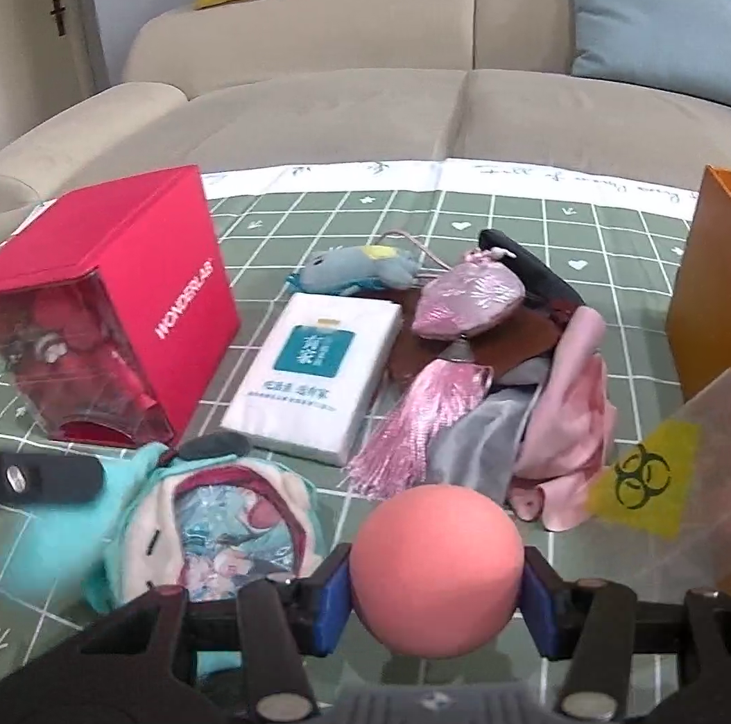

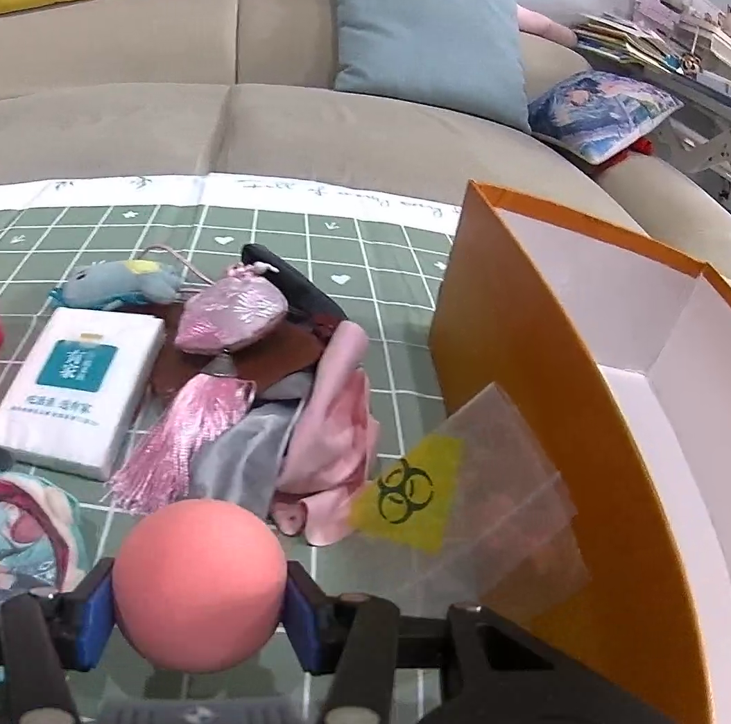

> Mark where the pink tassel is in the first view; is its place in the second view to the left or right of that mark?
left
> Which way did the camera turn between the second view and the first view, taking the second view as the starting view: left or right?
left
